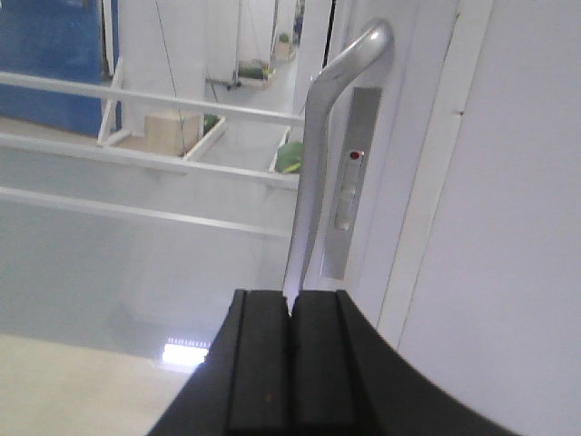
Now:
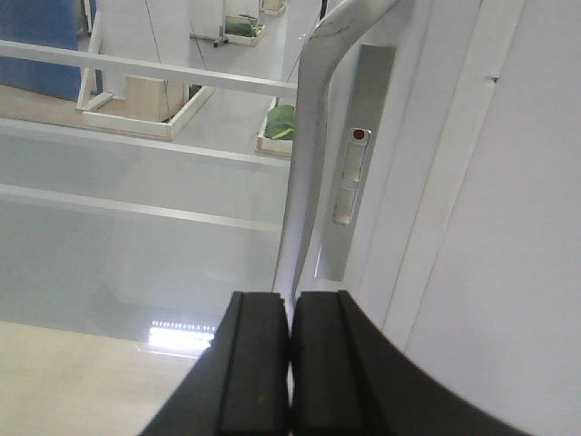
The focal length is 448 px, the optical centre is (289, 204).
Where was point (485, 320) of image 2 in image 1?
[465, 318]
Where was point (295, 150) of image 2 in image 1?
[303, 167]
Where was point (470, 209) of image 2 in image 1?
[448, 219]
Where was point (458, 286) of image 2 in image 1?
[441, 287]
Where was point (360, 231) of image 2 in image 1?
[357, 236]
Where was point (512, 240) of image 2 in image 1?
[484, 246]
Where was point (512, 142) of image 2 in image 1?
[479, 163]
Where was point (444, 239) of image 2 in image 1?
[427, 245]
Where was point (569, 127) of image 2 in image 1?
[525, 152]
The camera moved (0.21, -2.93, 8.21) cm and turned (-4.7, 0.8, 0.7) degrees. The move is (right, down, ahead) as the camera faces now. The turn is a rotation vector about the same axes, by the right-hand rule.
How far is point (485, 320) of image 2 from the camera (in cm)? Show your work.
Match in image 1: (465, 318)
Lens distortion: small
With the camera's turn undone = (465, 318) rotated by (4.7, -0.8, -0.7) degrees = (456, 277)
Shift in y = 277 − 320 = -43 px
Pixels from centre = 277 − 204 = 73 px
Depth = (focal length × move down − pixels from centre × move ahead) / shift = (448 × (-2.93) − 73 × 8.21) / (-43) = (-1312.64 − 599.33) / (-43) = -1911.97 / (-43) = 44.5 cm
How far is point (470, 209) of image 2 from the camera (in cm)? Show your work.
Match in image 1: (448, 219)
Lens distortion: small
With the camera's turn undone = (448, 219) rotated by (4.7, -0.8, -0.7) degrees = (441, 180)
Shift in x = 441 − 470 = -29 px
Pixels from centre = 441 − 289 = 152 px
Depth = (focal length × move right − pixels from centre × move ahead) / shift = (448 × 0.21 − 152 × 8.21) / (-29) = (94.08 − 1247.92) / (-29) = -1153.84 / (-29) = 39.8 cm
